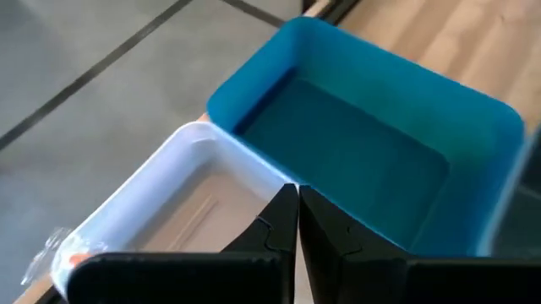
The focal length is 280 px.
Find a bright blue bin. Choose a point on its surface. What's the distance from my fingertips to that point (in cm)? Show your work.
Where the fingertips would meet: pixel (297, 202), depth ≈ 11.0 cm
Bright blue bin: pixel (372, 143), depth ≈ 24.0 cm
Ahead = object depth − fingertip depth = 24.0 − 11.0 = 13.0 cm
Right of the fingertips ≈ 7.7 cm
Down from the fingertips ≈ -2.9 cm
Straight-line distance = √(ahead² + right² + down²) = √(13.0² + 7.7² + (-2.9)²) = 15.4 cm
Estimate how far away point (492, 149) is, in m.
0.201
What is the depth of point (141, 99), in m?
1.308
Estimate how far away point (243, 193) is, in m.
0.228
